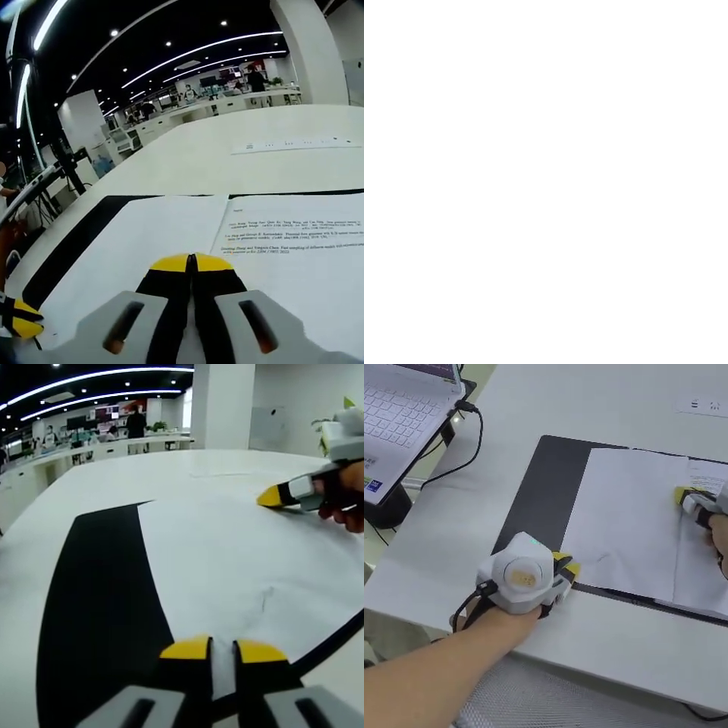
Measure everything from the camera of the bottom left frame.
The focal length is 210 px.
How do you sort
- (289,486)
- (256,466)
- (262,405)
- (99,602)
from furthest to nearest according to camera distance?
1. (262,405)
2. (256,466)
3. (289,486)
4. (99,602)

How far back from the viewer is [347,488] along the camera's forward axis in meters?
0.17

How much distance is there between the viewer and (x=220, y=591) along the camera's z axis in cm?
15.6

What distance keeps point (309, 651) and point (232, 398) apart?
10.250 feet

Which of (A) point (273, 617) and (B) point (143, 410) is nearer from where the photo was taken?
(A) point (273, 617)

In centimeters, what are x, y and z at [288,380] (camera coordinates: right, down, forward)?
(159.7, -284.2, 222.2)

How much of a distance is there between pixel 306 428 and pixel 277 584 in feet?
10.68

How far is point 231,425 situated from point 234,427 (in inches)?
2.33

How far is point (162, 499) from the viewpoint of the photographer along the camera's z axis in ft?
1.14

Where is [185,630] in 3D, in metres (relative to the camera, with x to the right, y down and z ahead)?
(0.001, 0.057, 0.130)

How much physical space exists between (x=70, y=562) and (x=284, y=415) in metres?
3.50

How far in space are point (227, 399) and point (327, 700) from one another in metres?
3.12

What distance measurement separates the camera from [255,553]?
191mm

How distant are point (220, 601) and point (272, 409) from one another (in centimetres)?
363.5

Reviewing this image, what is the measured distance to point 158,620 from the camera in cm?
14.1

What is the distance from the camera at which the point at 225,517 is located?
265 millimetres

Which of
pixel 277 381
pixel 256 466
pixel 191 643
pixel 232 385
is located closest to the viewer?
pixel 191 643

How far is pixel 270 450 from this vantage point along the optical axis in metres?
3.10

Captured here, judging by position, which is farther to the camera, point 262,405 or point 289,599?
point 262,405

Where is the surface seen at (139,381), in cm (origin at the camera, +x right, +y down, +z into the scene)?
(-167.5, -508.8, 482.3)

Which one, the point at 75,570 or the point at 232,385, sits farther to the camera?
the point at 232,385

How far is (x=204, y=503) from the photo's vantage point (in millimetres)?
307

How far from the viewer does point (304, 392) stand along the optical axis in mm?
2044
